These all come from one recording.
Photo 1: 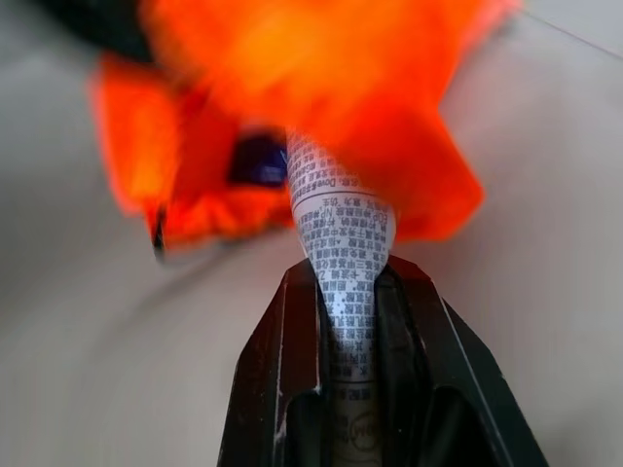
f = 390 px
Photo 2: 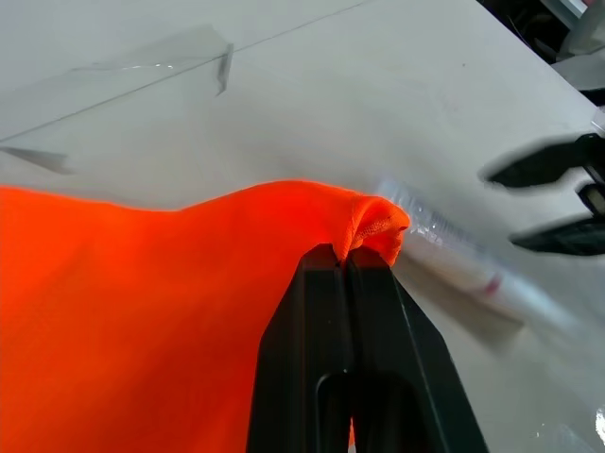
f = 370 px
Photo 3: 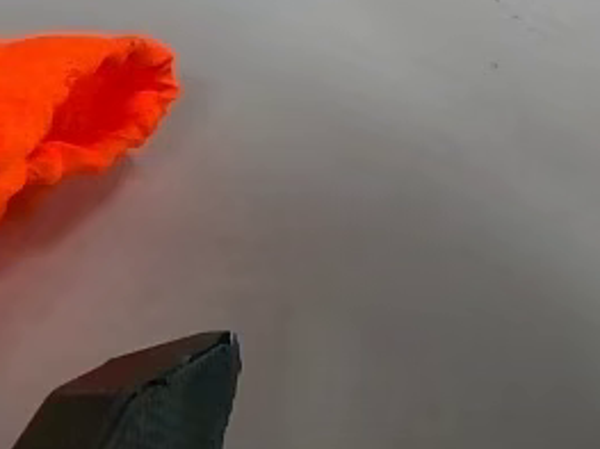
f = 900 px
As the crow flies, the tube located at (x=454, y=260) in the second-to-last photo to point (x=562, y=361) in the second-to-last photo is 10.1 cm.
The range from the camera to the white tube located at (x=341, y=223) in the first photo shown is 7.4 cm.
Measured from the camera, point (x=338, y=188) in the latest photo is 16.2 cm away.
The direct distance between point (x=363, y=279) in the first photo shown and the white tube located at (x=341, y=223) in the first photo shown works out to 1.1 cm.
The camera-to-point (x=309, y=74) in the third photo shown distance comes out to 18.3 cm.
